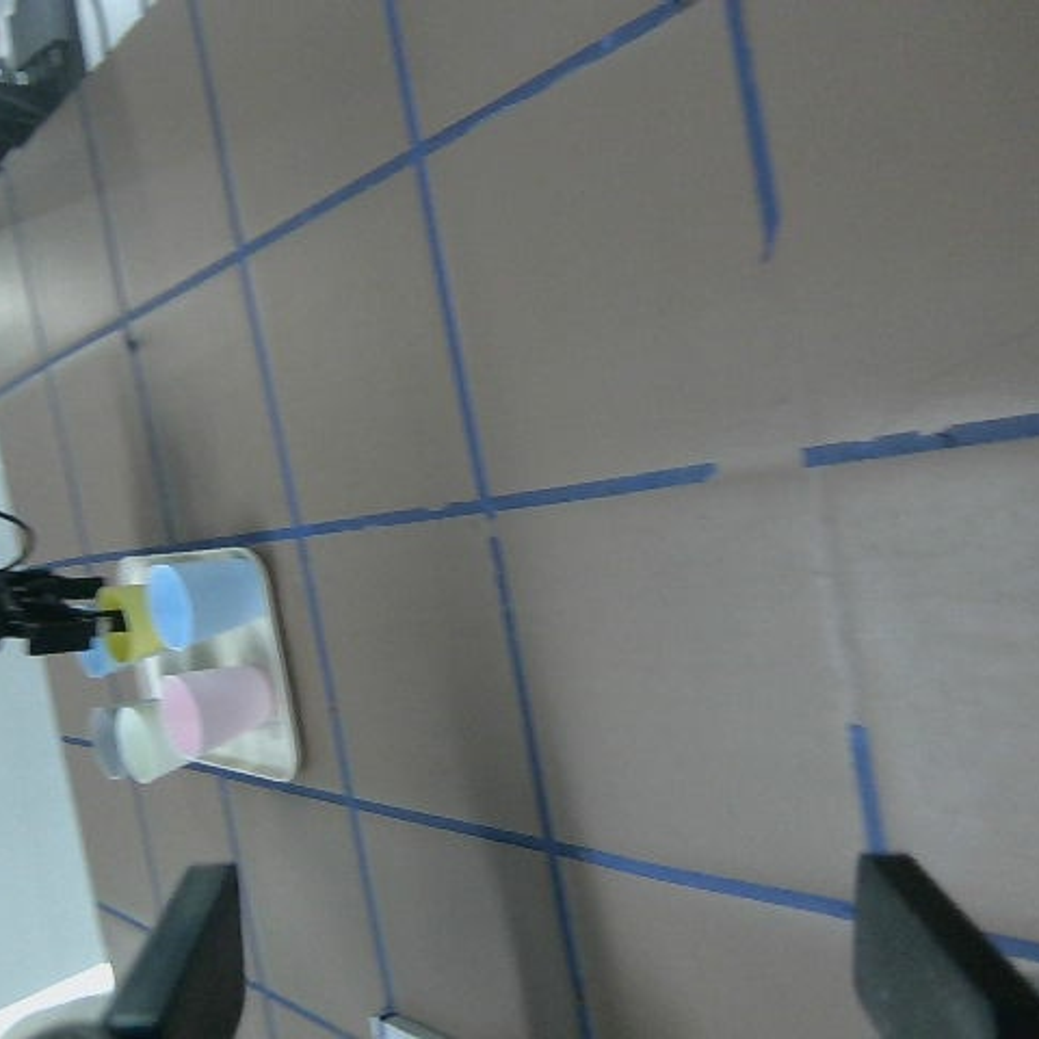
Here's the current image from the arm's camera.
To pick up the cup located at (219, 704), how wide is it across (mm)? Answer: 65 mm
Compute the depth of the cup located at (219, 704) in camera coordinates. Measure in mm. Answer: 893 mm
